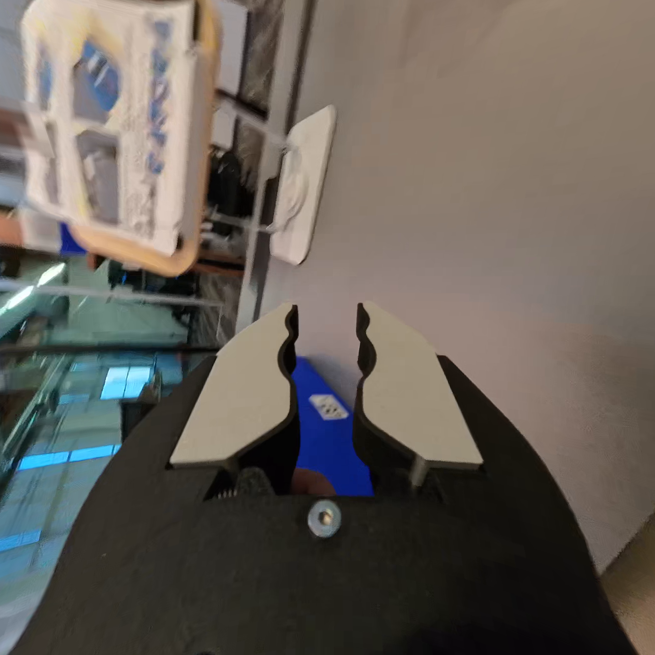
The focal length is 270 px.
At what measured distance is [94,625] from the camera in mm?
38

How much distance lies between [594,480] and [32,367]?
273.47 inches

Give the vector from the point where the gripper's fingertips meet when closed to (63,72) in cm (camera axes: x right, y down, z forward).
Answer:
(-35.5, -33.4, 22.7)

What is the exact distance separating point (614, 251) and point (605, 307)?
2.9 centimetres

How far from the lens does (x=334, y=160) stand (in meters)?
0.378

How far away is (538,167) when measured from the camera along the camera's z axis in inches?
6.73

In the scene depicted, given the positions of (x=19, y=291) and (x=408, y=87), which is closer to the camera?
(x=408, y=87)

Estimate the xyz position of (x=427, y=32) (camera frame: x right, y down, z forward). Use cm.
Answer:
(9.0, -26.8, 24.9)

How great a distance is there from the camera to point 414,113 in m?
0.258

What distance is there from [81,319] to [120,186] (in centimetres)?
609.5

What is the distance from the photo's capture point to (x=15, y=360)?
3.970 meters

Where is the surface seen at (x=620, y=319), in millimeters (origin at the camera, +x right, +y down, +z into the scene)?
(147, -4, 138)

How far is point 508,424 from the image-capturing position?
0.070m

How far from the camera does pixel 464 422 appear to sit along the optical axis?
7.1 cm

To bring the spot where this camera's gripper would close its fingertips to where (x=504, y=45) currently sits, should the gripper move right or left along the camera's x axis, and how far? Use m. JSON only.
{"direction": "right", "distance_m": 0.123}

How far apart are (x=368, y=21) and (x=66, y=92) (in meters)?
0.413

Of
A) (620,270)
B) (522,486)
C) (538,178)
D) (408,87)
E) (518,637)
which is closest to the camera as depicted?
(518,637)

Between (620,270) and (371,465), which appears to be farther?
(620,270)

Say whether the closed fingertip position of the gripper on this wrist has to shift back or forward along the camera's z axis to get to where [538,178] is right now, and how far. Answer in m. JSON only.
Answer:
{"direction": "forward", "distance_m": 0.028}

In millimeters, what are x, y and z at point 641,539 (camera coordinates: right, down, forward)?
(149, 100, 130)

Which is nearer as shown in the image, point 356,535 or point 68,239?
point 356,535

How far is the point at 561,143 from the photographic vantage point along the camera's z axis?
161mm

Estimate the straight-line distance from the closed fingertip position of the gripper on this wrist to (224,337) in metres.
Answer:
4.154

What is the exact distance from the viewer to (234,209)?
1.669 metres

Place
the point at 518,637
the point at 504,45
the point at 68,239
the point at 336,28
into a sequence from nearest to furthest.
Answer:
the point at 518,637 → the point at 504,45 → the point at 336,28 → the point at 68,239

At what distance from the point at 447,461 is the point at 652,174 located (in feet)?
0.583

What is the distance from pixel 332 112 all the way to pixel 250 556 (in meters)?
0.473
